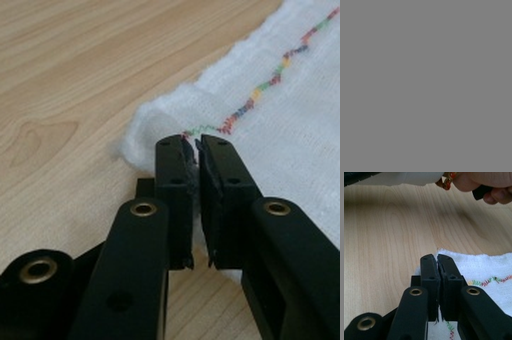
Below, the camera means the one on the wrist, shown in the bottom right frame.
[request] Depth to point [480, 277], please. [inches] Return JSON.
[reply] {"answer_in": 7.1}
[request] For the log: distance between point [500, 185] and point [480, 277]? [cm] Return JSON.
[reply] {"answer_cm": 10.5}
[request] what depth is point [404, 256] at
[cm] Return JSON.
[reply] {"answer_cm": 17.3}
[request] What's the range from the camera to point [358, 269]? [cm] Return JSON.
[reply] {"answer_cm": 15.0}
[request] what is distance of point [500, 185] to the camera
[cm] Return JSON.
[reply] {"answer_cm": 16.8}
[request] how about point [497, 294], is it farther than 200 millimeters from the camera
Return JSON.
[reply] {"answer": false}
